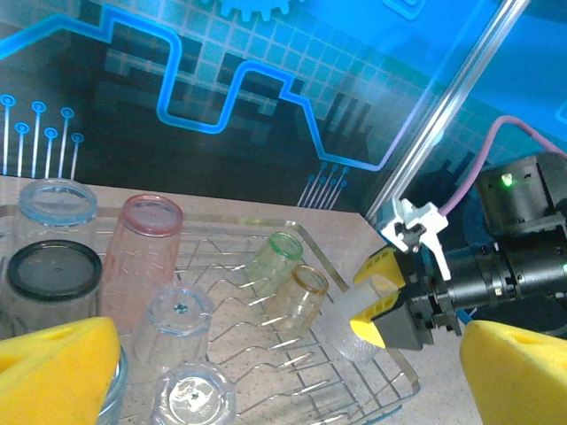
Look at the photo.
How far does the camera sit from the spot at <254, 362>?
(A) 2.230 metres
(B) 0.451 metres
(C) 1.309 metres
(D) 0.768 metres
(B) 0.451 metres

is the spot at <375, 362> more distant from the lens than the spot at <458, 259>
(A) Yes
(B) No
(A) Yes

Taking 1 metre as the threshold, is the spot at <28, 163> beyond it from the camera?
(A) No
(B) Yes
(A) No

